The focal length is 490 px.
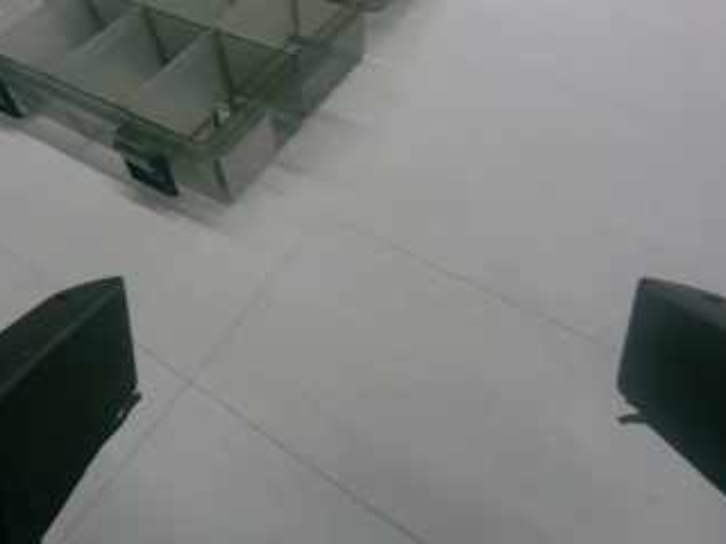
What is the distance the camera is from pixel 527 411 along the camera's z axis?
17.8 centimetres

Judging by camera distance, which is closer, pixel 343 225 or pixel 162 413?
pixel 162 413

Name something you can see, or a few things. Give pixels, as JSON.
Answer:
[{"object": "box", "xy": [155, 78]}]

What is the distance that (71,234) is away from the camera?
0.220 meters

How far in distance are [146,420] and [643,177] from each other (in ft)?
0.770

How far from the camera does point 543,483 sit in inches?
6.54

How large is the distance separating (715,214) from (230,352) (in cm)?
21.2

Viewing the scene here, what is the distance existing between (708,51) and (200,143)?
27.0 cm

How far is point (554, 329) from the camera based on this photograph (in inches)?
7.63

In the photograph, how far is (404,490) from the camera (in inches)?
6.50

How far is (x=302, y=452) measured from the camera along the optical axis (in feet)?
0.561

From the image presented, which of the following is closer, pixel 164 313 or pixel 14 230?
pixel 164 313

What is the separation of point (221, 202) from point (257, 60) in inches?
2.80

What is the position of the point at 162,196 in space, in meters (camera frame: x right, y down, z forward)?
(-0.097, -0.037, 0.231)

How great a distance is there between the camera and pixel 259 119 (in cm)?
21.1

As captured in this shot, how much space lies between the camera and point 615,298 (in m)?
0.201

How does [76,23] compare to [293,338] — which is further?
[76,23]

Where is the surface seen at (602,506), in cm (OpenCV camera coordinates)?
(7.6, 7.5, 16.3)
